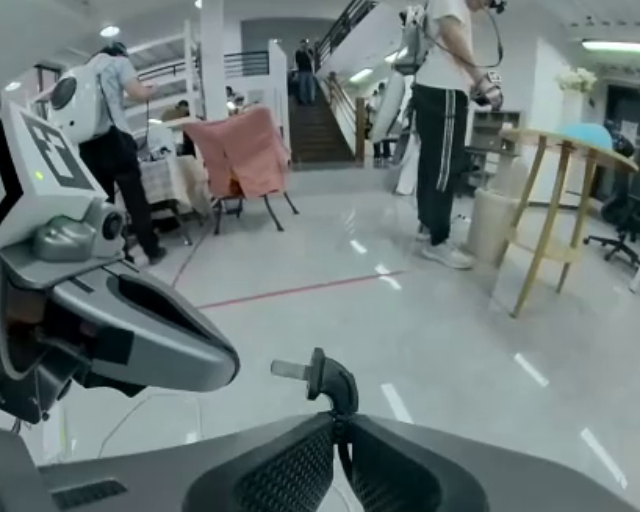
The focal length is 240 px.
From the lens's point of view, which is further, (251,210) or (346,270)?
(251,210)

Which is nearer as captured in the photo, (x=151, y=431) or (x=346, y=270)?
(x=151, y=431)

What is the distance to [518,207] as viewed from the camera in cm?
96.6

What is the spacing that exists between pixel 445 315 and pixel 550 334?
0.48 m

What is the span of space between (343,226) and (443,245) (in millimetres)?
797

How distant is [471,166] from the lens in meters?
2.93

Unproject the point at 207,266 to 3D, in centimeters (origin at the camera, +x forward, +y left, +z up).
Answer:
(136.4, 67.1, -5.1)

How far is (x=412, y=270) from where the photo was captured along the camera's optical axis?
3.923 feet

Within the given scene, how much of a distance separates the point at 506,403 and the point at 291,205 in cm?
216.6

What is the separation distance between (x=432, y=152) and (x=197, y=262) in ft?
4.92

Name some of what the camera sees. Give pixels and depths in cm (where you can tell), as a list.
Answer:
- plug [326, 379]: 9.8 cm
- wooden high table [557, 209]

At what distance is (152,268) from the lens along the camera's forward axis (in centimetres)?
142.1

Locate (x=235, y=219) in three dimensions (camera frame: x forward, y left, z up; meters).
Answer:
(2.223, 0.795, 0.349)

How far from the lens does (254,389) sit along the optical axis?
618mm

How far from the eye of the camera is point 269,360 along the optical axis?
71.5 centimetres

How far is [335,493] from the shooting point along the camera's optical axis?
1.149ft

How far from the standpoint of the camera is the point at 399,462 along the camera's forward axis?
0.195 ft

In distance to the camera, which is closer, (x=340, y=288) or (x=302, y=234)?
(x=340, y=288)
